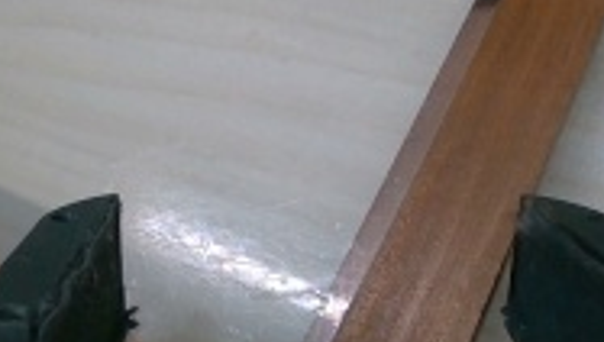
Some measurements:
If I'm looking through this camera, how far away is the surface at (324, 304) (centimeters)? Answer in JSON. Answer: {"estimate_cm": 14.8}
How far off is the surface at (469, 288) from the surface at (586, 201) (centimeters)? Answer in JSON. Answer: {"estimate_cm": 5.4}
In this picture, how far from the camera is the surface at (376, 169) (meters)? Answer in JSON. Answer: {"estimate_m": 0.157}
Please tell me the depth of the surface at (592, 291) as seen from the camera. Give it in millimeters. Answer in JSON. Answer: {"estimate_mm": 78}
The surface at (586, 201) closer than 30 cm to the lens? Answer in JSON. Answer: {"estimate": true}
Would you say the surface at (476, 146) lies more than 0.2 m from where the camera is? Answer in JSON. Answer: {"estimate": false}
